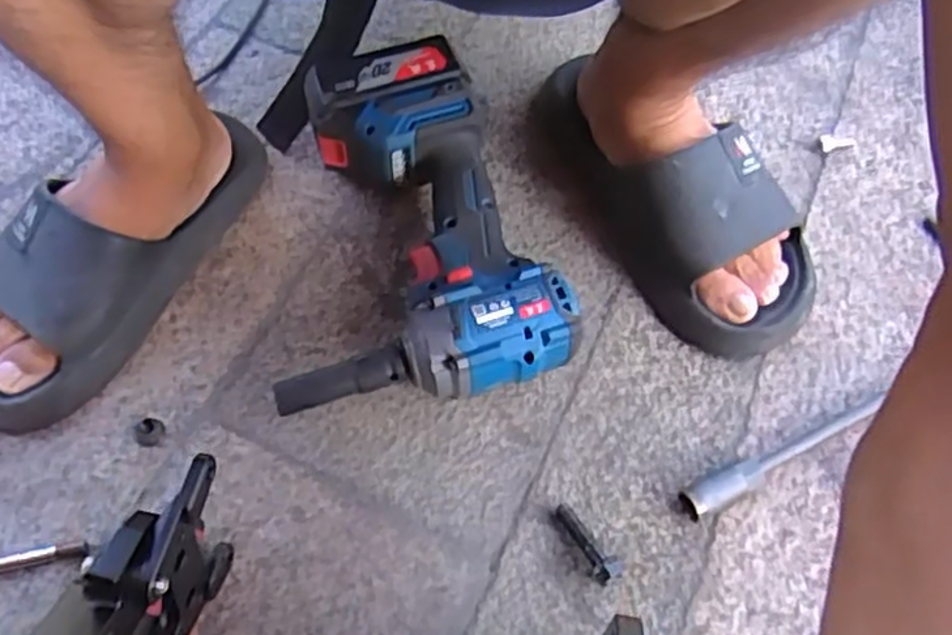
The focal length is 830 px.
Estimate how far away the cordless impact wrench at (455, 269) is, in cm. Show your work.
Opposite edges: (436, 35), (436, 396)
True span across the view ≈ 24.0 cm
Span in the image = 396 - 35 = 361 px
Depth = focal length × true span / span in the image = 830 × 24.0 / 361 = 55.2 cm
